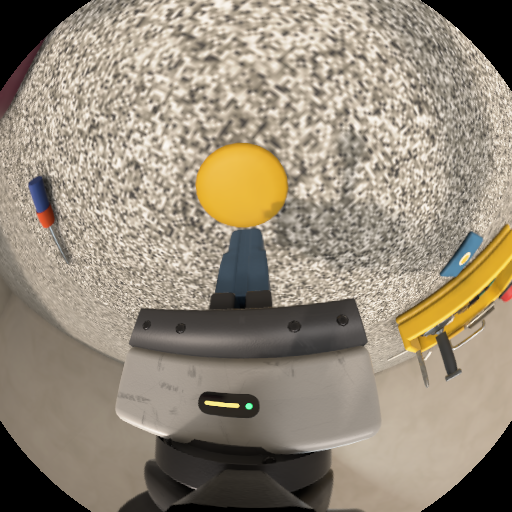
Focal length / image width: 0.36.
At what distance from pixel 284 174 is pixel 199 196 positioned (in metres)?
0.08

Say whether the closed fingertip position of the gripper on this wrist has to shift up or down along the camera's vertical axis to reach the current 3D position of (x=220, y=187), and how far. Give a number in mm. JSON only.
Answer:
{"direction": "up", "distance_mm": 58}

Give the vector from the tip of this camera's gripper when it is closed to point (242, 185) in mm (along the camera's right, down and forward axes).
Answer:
(-8, -58, 24)

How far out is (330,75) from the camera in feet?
0.29

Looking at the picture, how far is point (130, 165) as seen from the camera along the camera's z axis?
0.14 m

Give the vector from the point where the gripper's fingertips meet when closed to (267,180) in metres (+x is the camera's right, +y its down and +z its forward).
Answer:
(0.014, -0.062, 0.021)

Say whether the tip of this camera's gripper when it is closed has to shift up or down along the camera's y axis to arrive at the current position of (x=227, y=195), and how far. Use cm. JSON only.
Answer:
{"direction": "up", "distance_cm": 5.1}

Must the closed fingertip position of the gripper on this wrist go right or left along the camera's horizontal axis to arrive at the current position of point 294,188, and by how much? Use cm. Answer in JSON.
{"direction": "right", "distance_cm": 4.2}

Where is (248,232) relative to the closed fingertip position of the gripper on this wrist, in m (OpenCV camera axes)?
(-0.001, -0.010, -0.017)

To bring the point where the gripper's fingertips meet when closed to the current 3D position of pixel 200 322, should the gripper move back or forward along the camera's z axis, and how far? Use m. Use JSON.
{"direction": "back", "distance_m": 0.066}

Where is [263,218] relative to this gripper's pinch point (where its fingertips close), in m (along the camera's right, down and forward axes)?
(0.012, -0.033, 0.051)

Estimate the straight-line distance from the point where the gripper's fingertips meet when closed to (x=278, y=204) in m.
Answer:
0.07

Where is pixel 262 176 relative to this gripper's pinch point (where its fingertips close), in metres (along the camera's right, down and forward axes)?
(0.010, -0.065, 0.018)

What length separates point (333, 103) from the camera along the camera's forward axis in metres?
0.11

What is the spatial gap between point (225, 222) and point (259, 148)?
83 millimetres

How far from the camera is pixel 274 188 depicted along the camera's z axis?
158 millimetres

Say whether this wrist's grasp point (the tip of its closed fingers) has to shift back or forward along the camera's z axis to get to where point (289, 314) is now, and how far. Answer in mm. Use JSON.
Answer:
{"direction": "back", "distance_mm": 68}

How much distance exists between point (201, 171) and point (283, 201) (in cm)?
8.3

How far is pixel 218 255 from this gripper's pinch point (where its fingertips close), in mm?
114

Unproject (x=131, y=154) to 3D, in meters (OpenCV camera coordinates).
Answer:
(-0.127, -0.104, 0.137)
